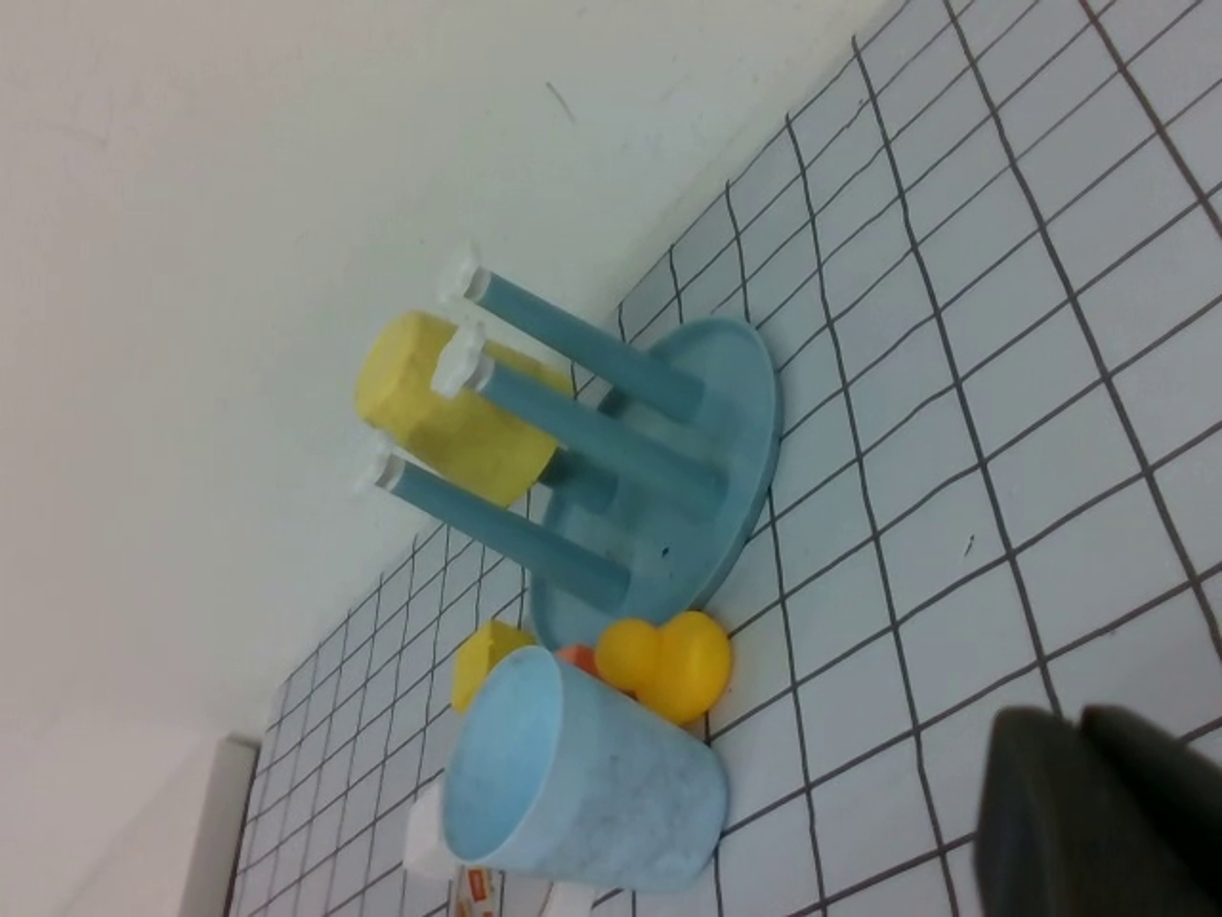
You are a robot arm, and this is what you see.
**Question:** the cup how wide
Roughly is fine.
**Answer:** approx. 0.06 m

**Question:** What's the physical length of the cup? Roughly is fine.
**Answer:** approx. 0.09 m

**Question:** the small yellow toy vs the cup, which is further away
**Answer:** the small yellow toy

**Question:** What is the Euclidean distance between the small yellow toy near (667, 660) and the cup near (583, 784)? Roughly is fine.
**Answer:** approx. 0.08 m

